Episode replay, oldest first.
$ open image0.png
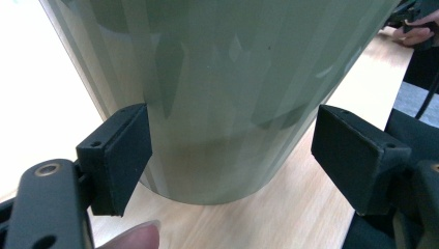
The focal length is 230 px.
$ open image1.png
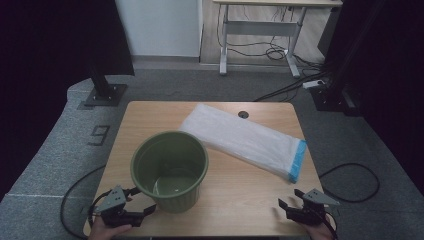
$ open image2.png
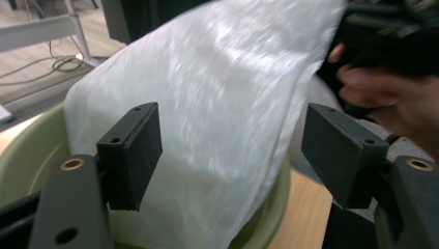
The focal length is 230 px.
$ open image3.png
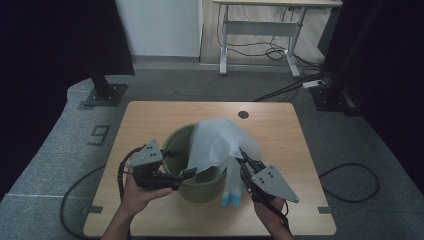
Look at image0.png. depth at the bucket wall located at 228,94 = 9.7 cm
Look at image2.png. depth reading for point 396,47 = 16.1 cm
